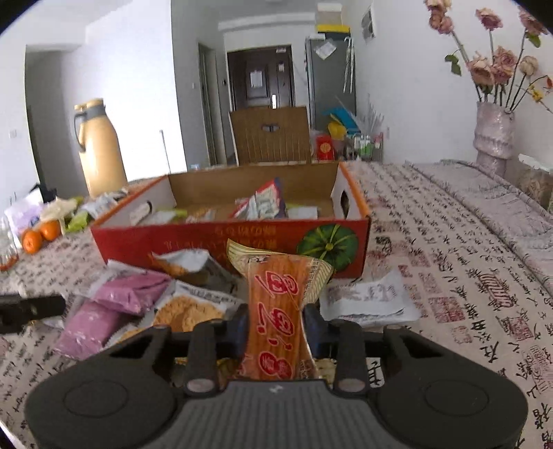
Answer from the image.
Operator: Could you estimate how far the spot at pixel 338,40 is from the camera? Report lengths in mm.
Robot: About 2179 millimetres.
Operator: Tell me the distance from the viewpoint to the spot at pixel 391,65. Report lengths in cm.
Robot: It's 132.5 centimetres away.
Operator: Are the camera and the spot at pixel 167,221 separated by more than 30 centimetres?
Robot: Yes.
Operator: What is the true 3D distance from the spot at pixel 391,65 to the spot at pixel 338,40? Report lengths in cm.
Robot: Straight line: 141.3 centimetres.
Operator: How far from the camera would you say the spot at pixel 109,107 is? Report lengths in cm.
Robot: Depth: 226.8 centimetres.
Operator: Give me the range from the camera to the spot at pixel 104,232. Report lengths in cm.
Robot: 25.6 centimetres.
